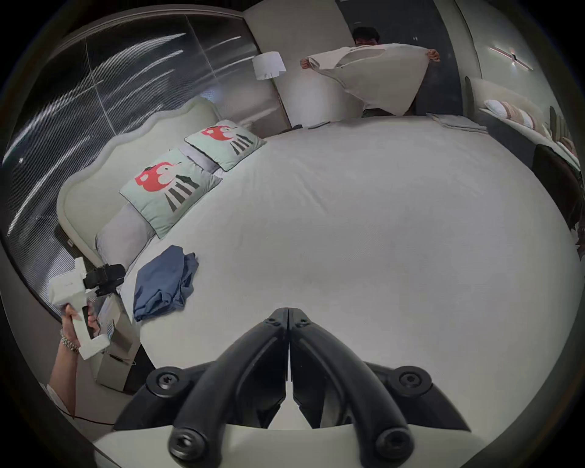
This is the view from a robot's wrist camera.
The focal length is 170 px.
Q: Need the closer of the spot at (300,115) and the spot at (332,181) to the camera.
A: That would be the spot at (332,181).
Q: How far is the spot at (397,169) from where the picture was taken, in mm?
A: Around 379 mm.
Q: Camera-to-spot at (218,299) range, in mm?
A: Roughly 290 mm.
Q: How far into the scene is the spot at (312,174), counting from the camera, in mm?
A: The spot at (312,174) sits about 497 mm away.
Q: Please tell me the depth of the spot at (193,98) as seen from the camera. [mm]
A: Estimated at 1043 mm.
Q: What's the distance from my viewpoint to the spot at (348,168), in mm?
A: 454 mm.
